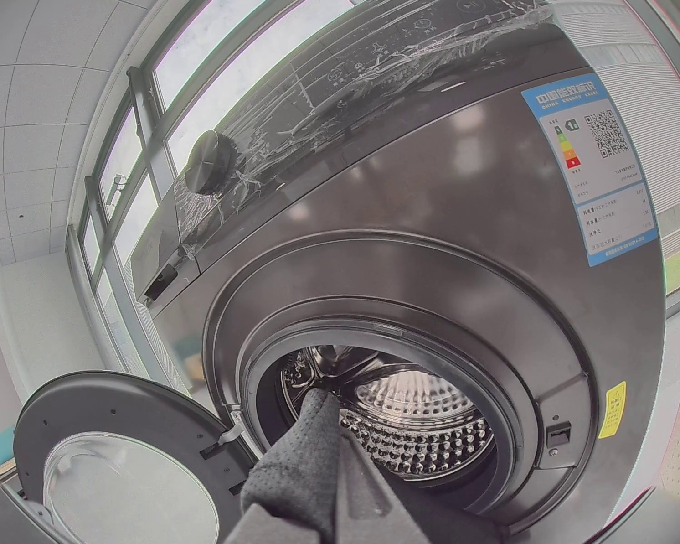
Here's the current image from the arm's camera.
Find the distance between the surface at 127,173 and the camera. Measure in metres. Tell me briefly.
From where the picture was taken, the surface at 127,173 is about 1.538 metres away.
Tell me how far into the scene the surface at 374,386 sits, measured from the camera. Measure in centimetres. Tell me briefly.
In this image, the depth of the surface at 374,386 is roughly 53.0 centimetres.
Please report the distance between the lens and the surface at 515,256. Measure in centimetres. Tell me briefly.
Relative to the camera, the surface at 515,256 sits at a depth of 12.8 centimetres.
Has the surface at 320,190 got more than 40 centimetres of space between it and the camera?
No.
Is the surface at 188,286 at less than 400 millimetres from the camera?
Yes.
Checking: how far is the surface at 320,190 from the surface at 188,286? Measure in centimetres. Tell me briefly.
From the surface at 320,190 to the surface at 188,286 it is 20.5 centimetres.
